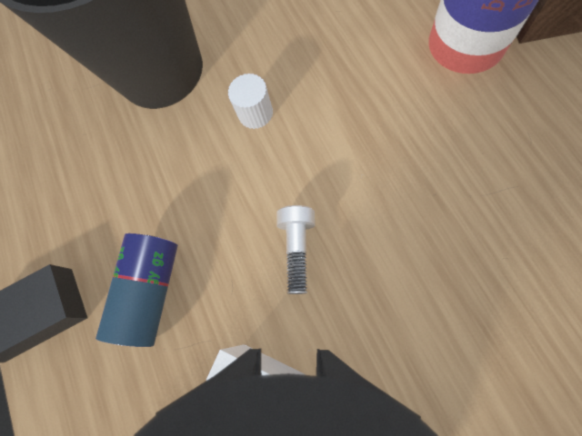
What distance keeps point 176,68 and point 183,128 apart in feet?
0.110

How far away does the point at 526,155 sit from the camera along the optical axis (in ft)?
0.627

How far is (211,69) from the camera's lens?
0.228 metres

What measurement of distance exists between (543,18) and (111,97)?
0.805ft

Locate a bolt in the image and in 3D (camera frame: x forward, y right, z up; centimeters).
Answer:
[296,243], at (17.8, 0.2, -1.2)

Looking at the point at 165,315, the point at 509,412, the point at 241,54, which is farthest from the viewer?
the point at 241,54

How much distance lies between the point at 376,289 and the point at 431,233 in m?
0.039

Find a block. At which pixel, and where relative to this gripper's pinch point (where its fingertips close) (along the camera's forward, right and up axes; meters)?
(38, 310), offset (0.057, -0.122, 0.005)

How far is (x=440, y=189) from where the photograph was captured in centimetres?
19.2

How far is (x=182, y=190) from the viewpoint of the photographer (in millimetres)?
208

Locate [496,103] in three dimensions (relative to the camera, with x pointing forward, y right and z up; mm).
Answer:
(201, 110, 62)

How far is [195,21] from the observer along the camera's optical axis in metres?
0.240

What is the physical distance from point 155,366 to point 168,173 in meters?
0.102

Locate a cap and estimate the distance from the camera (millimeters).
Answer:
(251, 101), 193 millimeters

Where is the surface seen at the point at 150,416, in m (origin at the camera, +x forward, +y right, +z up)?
(0.177, -0.067, -0.094)

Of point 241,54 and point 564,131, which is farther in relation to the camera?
point 241,54

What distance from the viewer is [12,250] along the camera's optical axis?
21.0 centimetres

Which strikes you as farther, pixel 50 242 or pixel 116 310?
pixel 50 242

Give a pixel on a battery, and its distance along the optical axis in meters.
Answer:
(137, 291), 0.170 meters

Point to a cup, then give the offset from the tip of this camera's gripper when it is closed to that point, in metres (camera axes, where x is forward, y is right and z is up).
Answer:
(124, 44), offset (0.042, -0.073, 0.127)

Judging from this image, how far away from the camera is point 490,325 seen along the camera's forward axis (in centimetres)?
17.1

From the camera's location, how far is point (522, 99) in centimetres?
20.0
